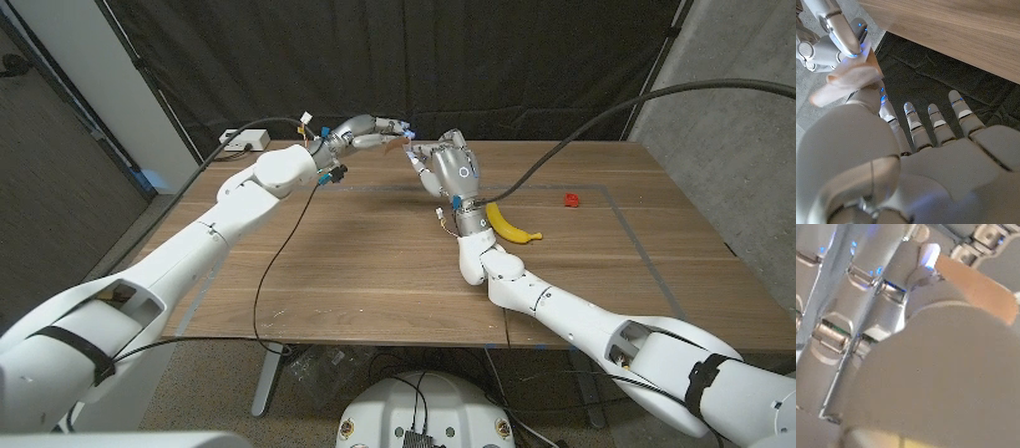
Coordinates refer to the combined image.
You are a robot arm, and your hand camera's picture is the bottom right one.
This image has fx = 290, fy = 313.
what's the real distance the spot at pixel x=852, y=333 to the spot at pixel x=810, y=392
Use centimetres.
about 2.7 cm
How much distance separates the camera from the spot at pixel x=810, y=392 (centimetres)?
about 10.0 cm
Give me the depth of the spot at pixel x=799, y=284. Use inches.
about 4.3 in
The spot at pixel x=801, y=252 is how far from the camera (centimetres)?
about 11.1 cm
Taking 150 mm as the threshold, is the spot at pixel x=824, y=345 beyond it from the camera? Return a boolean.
false
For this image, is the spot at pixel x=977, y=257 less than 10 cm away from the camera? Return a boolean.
false
